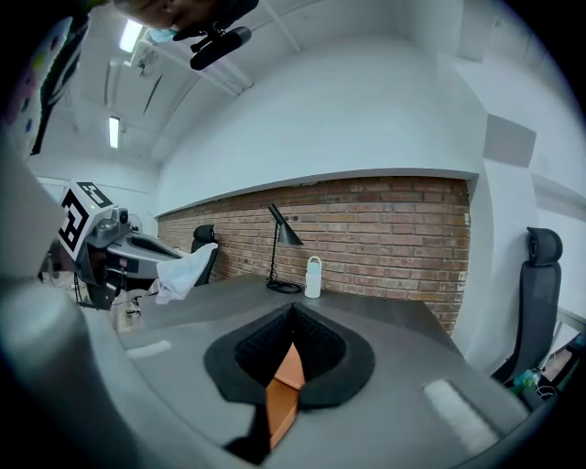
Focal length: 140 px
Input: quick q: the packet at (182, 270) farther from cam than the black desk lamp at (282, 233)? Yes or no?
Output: no
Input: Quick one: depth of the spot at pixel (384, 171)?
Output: It's about 0.601 m away.
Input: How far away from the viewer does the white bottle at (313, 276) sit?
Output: About 0.713 m from the camera.
